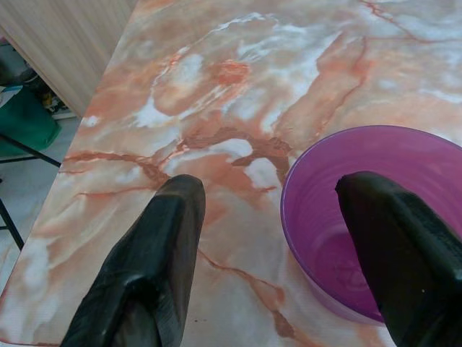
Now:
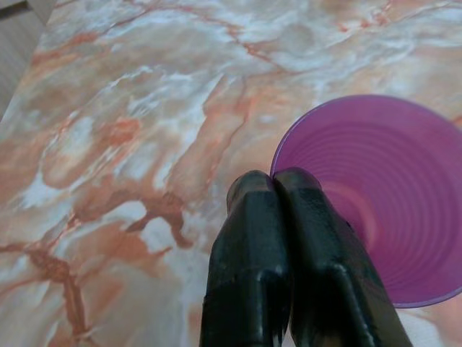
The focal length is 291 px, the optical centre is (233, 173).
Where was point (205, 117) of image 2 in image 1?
[318, 72]
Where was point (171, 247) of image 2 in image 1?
[275, 187]
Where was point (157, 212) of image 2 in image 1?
[263, 153]
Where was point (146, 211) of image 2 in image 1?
[253, 150]
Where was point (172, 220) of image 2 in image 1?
[278, 163]
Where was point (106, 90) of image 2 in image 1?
[216, 31]
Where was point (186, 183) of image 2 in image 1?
[294, 132]
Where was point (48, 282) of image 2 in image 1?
hidden
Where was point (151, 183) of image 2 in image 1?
[259, 126]
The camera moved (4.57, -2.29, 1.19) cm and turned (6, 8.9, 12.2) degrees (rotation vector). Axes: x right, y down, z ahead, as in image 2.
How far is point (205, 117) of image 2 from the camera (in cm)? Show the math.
In image 1: (318, 72)
Lens distortion: small
Without the rotation = (318, 72) rotated by (-6, -8.9, -12.2) degrees = (251, 97)
Disparity in x = 251 - 205 = 46 px
Pixels from centre = 251 - 233 = 18 px
Depth = (focal length * move right - pixels from centre * move ahead) / disparity = (291 * 4.57 - 18 * 1.19) / 46 = (1329.87 - 21.42) / 46 = 1308.45 / 46 = 28.4 cm
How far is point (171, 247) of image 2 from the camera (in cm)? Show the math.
In image 1: (275, 187)
Lens distortion: small
Without the rotation = (275, 187) rotated by (-6, -8.9, -12.2) degrees = (235, 213)
Disparity in x = 235 - 171 = 64 px
Pixels from centre = 235 - 233 = 2 px
Depth = (focal length * move right - pixels from centre * move ahead) / disparity = (291 * 4.57 - 2 * 1.19) / 64 = (1329.87 - 2.38) / 64 = 1327.49 / 64 = 20.7 cm
